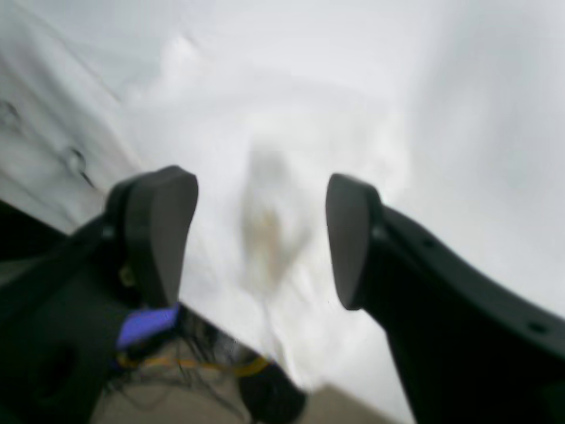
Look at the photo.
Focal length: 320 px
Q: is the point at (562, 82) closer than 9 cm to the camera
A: no
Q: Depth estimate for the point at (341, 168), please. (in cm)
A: 21.6 cm
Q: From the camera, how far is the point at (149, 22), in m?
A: 0.241 m
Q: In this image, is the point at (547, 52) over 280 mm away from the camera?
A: no
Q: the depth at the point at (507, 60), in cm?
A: 19.3 cm
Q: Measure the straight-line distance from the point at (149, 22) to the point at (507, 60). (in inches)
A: 9.6 in
